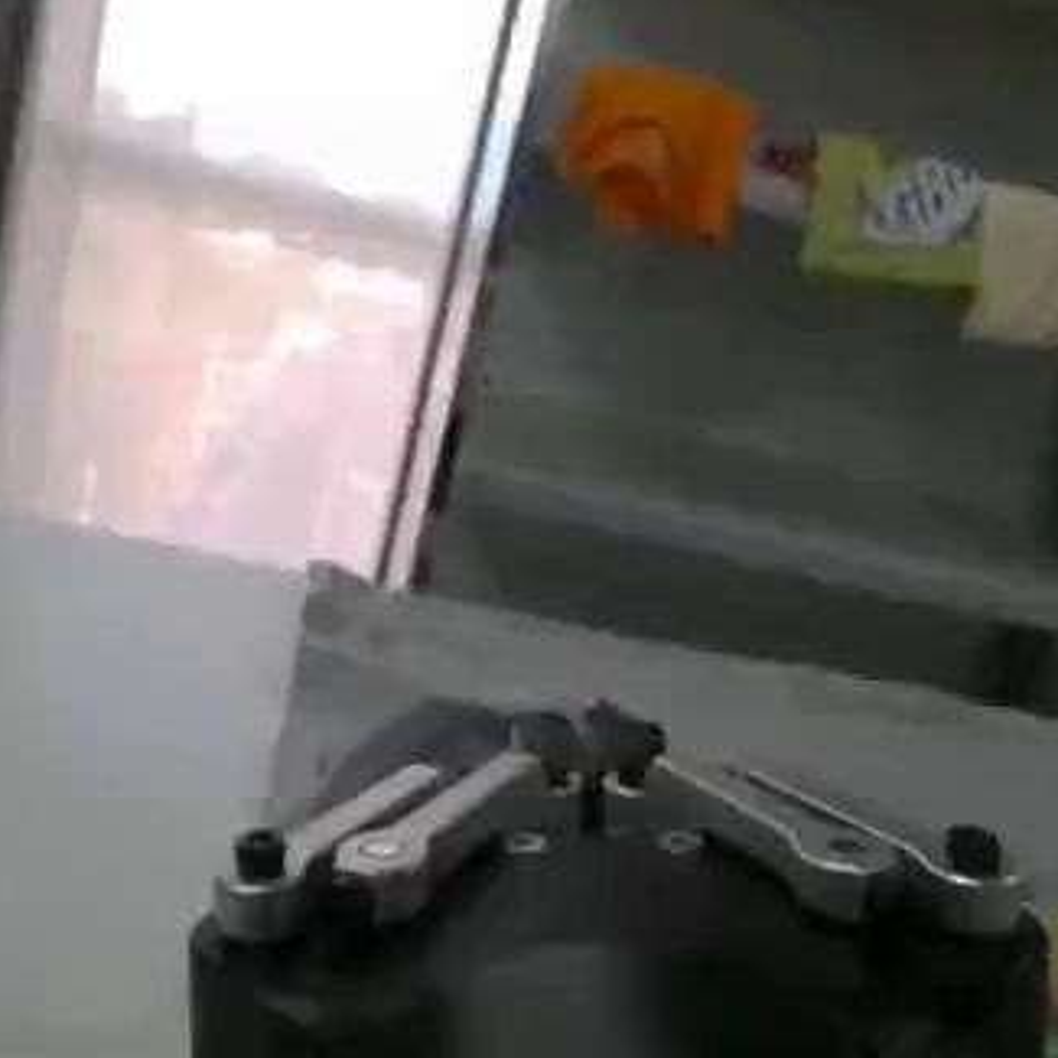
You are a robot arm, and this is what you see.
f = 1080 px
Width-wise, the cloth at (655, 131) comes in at 186 mm.
